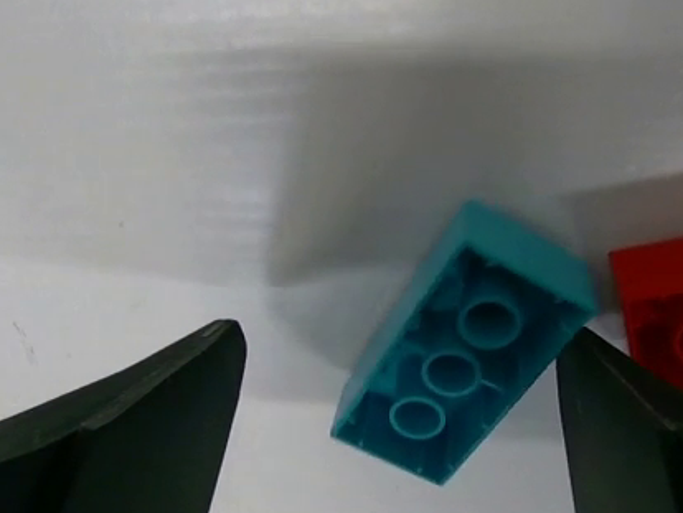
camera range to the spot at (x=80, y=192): 0.162 m
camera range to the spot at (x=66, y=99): 0.150 m
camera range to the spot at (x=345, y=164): 0.145 m
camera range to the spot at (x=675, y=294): 0.119 m
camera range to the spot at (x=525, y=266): 0.127 m
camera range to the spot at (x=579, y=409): 0.117 m
